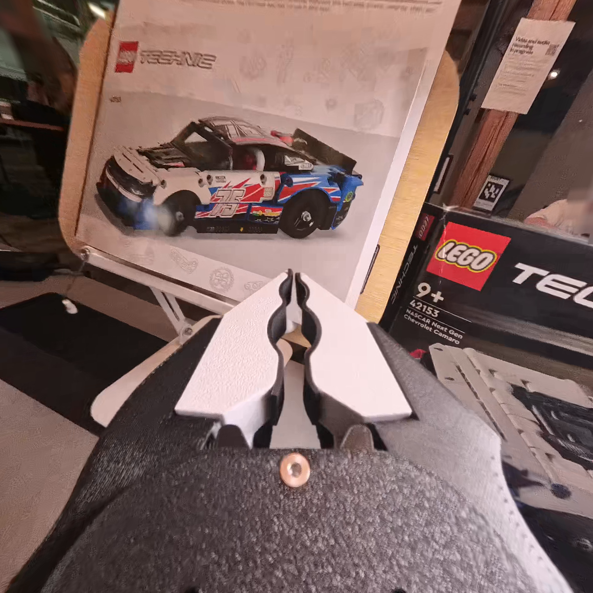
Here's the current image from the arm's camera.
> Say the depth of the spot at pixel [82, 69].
Roughly 0.241 m.
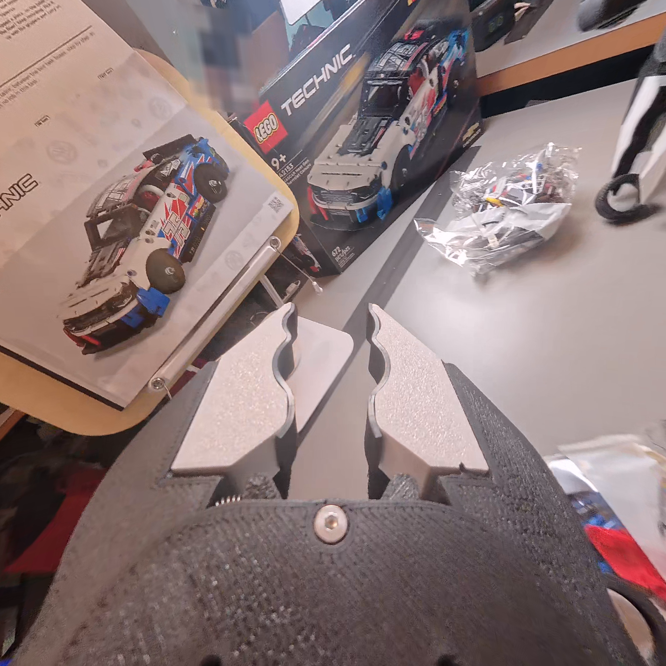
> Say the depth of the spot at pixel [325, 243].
Roughly 0.456 m.
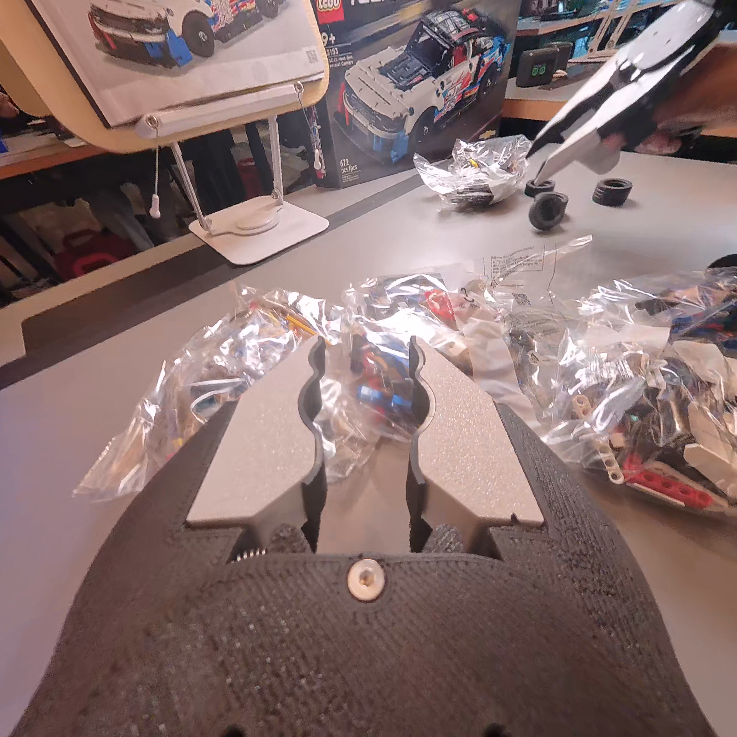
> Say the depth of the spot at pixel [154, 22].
Roughly 0.316 m.
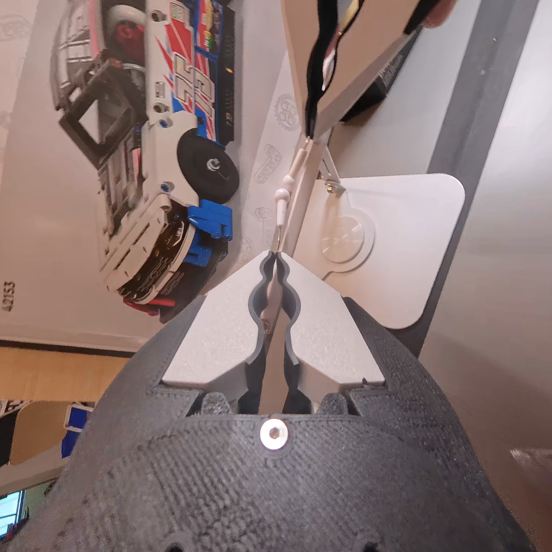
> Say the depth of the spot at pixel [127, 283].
Roughly 0.136 m.
